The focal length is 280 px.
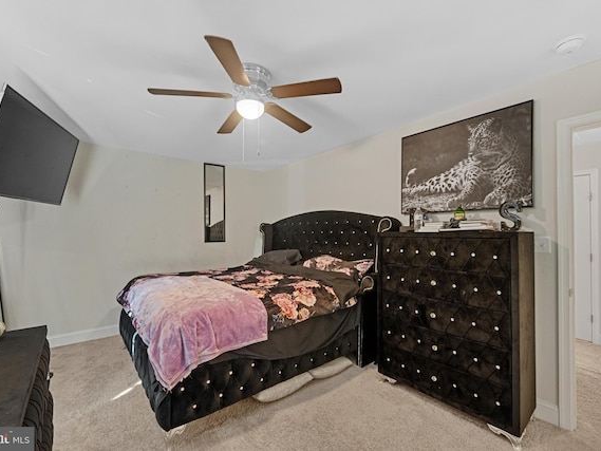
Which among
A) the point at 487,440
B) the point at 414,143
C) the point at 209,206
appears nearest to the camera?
the point at 487,440

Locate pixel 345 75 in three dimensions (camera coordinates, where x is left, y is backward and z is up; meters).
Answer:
(-0.33, -2.06, 1.10)

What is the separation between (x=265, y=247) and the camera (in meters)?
4.64

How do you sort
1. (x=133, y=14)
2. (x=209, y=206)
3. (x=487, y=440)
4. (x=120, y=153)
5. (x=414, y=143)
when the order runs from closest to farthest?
1. (x=133, y=14)
2. (x=487, y=440)
3. (x=414, y=143)
4. (x=120, y=153)
5. (x=209, y=206)

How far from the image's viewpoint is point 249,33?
160 centimetres

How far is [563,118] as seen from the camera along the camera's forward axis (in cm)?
203

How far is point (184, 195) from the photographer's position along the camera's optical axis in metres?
4.29

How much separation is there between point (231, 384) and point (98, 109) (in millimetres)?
2645

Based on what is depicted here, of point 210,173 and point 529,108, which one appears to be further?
point 210,173

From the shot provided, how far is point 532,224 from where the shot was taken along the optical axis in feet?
7.05

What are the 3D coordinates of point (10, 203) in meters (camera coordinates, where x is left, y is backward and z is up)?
(3.22, -3.10, 0.24)

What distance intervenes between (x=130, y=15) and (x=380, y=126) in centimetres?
237

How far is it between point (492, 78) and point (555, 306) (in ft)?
5.68

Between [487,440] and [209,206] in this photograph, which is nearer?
[487,440]

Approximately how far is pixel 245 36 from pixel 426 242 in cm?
191

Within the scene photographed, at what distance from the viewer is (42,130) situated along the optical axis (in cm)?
209

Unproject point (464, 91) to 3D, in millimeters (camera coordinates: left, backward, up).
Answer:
(-1338, -2309, 1096)

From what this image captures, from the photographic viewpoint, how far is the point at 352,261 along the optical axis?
3324 millimetres

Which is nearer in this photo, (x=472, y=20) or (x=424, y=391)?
(x=472, y=20)

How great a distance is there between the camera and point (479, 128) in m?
2.42

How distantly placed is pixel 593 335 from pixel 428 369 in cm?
268

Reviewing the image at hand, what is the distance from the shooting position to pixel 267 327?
6.77 ft

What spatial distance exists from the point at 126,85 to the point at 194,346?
200 centimetres
